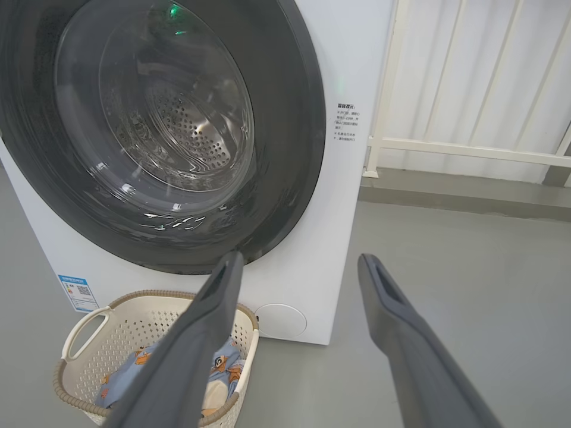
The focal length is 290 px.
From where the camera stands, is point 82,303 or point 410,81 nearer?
point 82,303

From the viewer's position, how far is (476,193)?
1159 mm

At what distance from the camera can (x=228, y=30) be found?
309mm

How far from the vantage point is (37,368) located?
548mm

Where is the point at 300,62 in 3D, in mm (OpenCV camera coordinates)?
(15, -153, 295)

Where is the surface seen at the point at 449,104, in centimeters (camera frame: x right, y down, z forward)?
(62.6, -41.8, 110.6)

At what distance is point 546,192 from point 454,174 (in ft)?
1.212

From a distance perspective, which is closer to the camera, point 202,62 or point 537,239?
point 202,62

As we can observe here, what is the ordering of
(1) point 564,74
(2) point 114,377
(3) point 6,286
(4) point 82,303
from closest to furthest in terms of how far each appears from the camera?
1. (2) point 114,377
2. (4) point 82,303
3. (3) point 6,286
4. (1) point 564,74

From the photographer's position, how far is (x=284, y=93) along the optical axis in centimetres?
32.1

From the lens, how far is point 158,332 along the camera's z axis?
1.924 ft

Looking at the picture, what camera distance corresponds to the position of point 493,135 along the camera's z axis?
1133 mm

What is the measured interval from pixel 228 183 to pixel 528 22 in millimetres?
1183

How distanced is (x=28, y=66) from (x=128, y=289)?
40.0cm

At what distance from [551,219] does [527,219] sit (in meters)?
0.101

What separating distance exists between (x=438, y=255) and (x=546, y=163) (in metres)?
0.688

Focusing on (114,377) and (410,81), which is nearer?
(114,377)

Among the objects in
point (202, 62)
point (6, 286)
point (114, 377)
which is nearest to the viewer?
point (202, 62)

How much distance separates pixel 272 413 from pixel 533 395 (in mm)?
488

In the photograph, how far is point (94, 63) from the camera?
0.394m

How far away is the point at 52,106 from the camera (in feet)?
1.337

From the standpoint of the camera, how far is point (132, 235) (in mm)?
471

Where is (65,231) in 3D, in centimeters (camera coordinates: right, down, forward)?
(-39.4, 3.1, 52.6)
